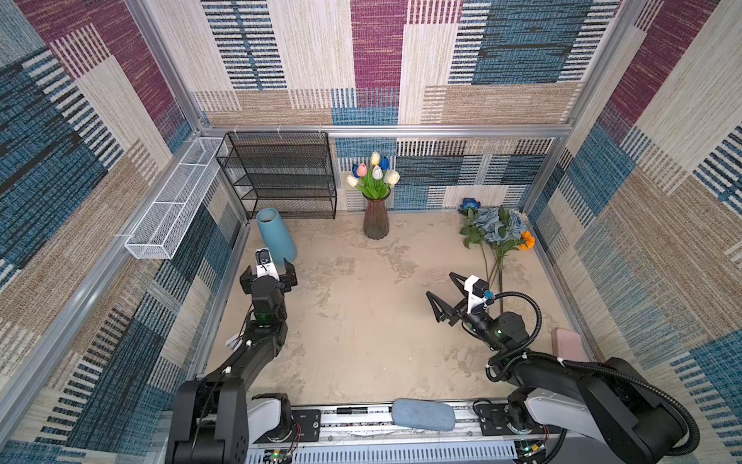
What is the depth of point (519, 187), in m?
1.212
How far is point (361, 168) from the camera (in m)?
0.927
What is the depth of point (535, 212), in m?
1.236
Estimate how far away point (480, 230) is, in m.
1.079
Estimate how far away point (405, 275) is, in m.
1.038
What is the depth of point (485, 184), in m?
1.203
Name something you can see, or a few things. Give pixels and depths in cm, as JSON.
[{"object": "orange artificial flower", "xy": [529, 242], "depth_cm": 109.8}, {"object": "dark blue artificial rose", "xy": [468, 203], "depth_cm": 121.0}]
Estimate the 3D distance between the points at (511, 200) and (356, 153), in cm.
70.2
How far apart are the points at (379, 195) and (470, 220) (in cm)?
40.1
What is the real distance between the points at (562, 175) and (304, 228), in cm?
98.4
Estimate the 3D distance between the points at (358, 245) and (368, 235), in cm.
5.4
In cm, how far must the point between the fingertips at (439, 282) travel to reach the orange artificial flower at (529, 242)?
52.6
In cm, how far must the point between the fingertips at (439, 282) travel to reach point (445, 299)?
7.1
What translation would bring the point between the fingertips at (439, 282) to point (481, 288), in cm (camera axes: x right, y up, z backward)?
6.6, 0.6, 12.8
